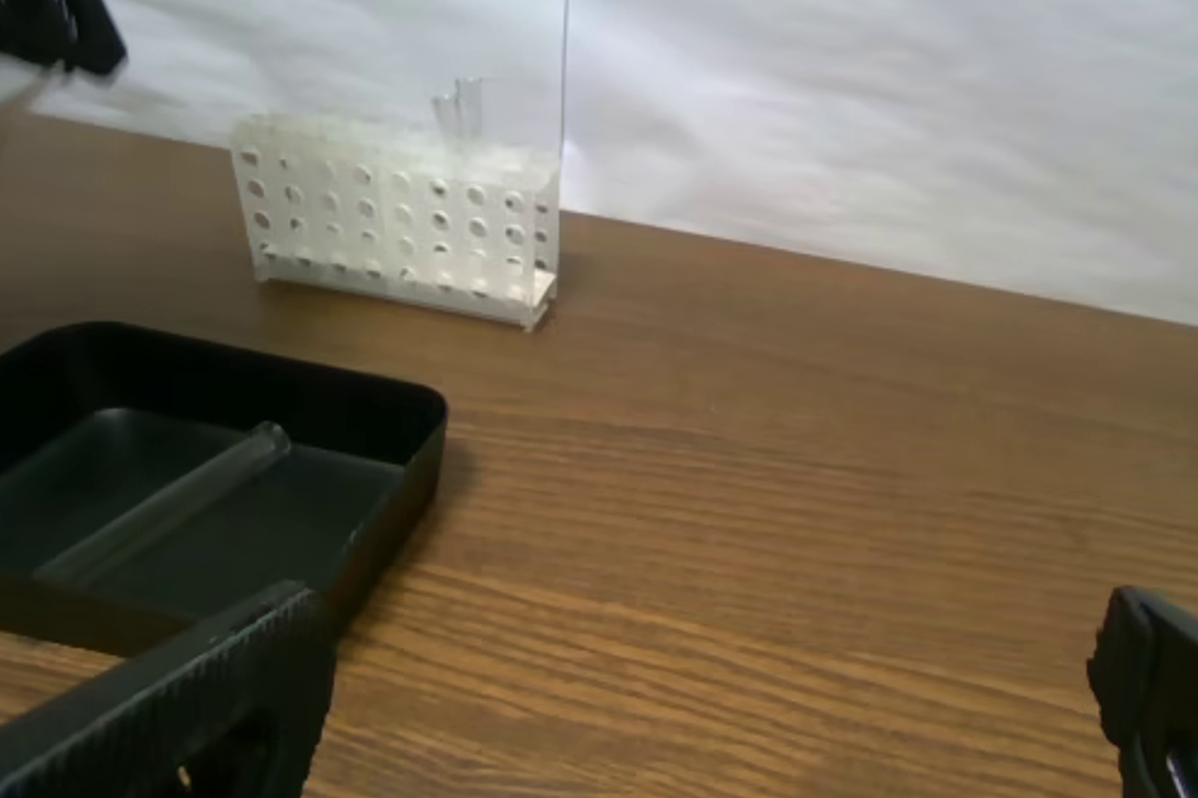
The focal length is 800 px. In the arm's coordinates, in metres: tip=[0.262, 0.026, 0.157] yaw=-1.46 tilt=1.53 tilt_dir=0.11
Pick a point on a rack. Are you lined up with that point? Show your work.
Rack: pixel (400, 221)
Spot straight below the gripper: below the image
Gap right in the image ≈ -0.179 m
Gap up in the image ≈ 0.378 m
Image right, in the arm's axes = (cos(yaw), sin(yaw)) = (cos(-1.46), sin(-1.46)) = (0.111, -0.994)
Image up, in the arm's axes = (-sin(yaw), cos(yaw)) = (0.994, 0.111)
Move = gap right · image right + gap up · image up = -0.179 · (0.111, -0.994) + 0.378 · (0.994, 0.111) = (0.356, 0.220) m
New position = tip + move = (0.262, 0.026) + (0.356, 0.220) = (0.618, 0.246) m
Distance to move = √(0.356² + 0.220²) = 0.418 m
Lined up (within 0.02 m)? 0.418 ≥ 0.02, so no
